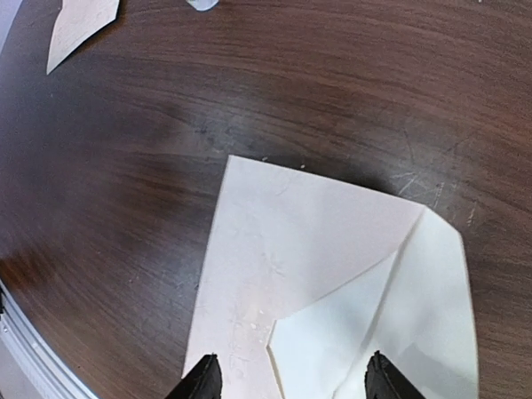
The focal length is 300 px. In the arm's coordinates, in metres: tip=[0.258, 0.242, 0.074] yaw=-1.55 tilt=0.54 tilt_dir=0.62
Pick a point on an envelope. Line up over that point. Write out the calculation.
Envelope: pixel (326, 271)
Spot straight below the gripper: (330, 318)
Offset right in the image ~ -0.002 m
Offset up in the image ~ 0.025 m
Image right, in the arm's axes = (cos(yaw), sin(yaw)) = (cos(-1.55), sin(-1.55)) = (0.021, -1.000)
Image up, in the arm's axes = (-sin(yaw), cos(yaw)) = (1.000, 0.021)
Move = offset right * image right + offset up * image up = -0.002 * (0.021, -1.000) + 0.025 * (1.000, 0.021) = (0.025, 0.003) m
Goal = tip + move = (0.258, 0.242) + (0.025, 0.003) = (0.283, 0.245) m
Distance to move = sqrt(0.025**2 + 0.003**2) = 0.025 m
Lined up already (within 0.02 m)? 0.025 >= 0.02, so no
